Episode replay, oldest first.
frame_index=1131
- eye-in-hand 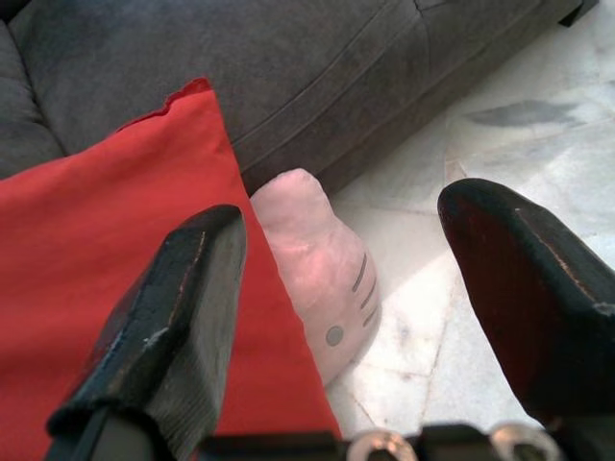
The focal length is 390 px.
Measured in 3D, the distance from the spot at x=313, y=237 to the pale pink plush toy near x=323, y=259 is 1.4 inches.
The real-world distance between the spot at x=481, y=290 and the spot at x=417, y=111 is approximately 26.0 inches.
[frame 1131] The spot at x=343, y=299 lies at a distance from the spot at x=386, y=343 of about 6.7 inches.
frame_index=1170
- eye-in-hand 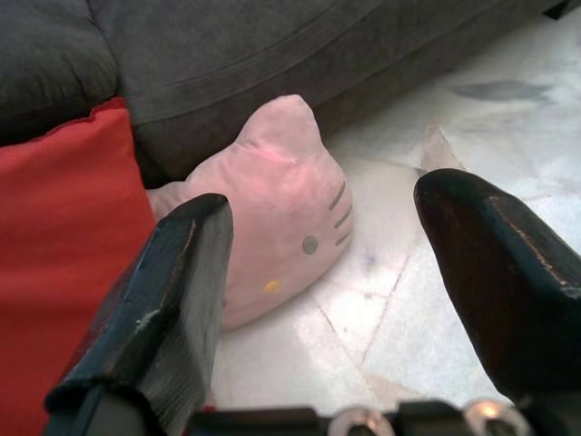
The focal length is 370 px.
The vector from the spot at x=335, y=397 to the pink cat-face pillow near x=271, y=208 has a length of 13.9 inches.
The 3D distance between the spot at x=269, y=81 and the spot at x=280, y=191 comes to 6.8 inches.
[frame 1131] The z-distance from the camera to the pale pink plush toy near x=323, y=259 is 21.7 inches.
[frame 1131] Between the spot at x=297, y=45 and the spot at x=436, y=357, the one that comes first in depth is the spot at x=297, y=45.
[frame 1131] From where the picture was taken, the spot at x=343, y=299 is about 22.7 inches away.
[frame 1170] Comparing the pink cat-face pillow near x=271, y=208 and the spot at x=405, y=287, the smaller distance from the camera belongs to the pink cat-face pillow near x=271, y=208.
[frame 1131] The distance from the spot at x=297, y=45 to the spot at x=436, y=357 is 21.1 inches.
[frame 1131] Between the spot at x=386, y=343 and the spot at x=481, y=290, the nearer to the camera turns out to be the spot at x=481, y=290.
